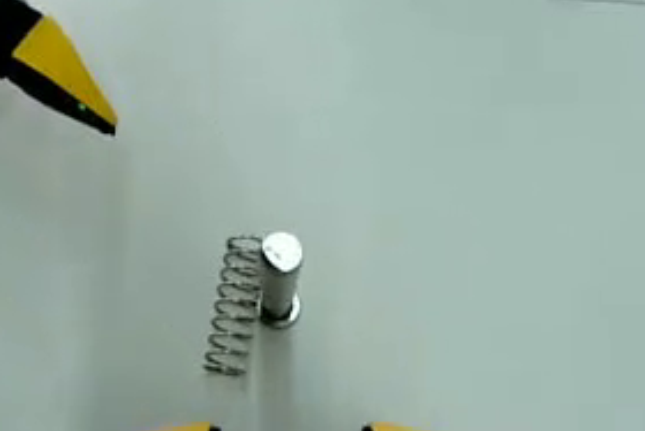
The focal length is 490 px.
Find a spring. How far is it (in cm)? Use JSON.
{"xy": [240, 286], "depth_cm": 18.2}
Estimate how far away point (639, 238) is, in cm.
20.0
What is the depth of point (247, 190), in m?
0.20
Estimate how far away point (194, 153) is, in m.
0.21
